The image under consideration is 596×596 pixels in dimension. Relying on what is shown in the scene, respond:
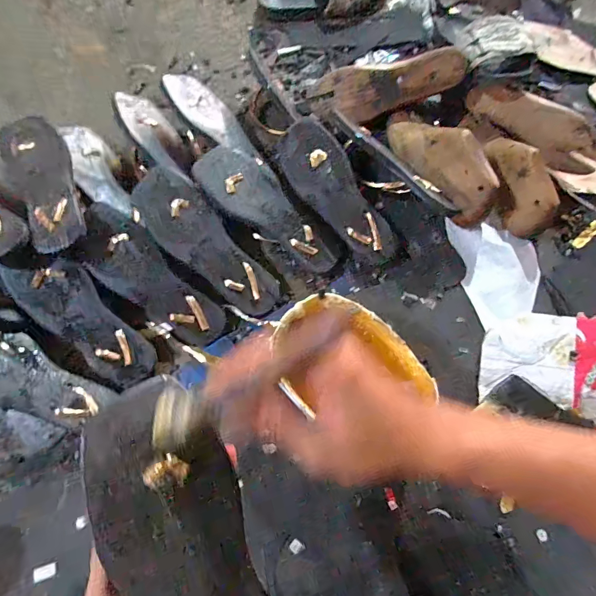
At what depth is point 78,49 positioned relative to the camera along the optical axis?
2.235 ft

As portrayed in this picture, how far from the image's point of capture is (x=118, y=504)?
227 mm

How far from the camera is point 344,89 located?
611mm

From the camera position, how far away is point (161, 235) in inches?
20.23

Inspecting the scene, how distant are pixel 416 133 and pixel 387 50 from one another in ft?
0.786

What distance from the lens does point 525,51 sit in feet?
1.940

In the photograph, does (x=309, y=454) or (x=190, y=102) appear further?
(x=190, y=102)

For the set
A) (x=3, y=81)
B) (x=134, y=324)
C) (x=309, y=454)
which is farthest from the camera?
(x=3, y=81)

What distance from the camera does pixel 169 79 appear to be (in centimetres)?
56.3

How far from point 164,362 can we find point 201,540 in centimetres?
31.2

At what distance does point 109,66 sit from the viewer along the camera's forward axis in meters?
0.677

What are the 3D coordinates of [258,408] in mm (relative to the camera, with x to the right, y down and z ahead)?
(-24, 67, 230)

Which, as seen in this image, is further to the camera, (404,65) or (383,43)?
(383,43)

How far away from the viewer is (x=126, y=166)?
607 mm

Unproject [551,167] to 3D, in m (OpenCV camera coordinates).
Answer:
(0.400, -0.207, 0.601)

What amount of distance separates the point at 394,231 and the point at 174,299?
329 mm

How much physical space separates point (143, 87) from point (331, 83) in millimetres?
323

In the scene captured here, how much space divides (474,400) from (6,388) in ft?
1.894

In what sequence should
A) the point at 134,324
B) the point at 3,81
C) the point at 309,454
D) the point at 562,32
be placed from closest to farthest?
the point at 309,454 → the point at 134,324 → the point at 3,81 → the point at 562,32

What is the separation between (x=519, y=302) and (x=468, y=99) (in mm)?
349

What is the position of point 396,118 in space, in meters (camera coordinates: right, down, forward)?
(0.160, -0.293, 0.620)

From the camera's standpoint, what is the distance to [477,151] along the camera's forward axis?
50.8 centimetres

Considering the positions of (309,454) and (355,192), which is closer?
(309,454)
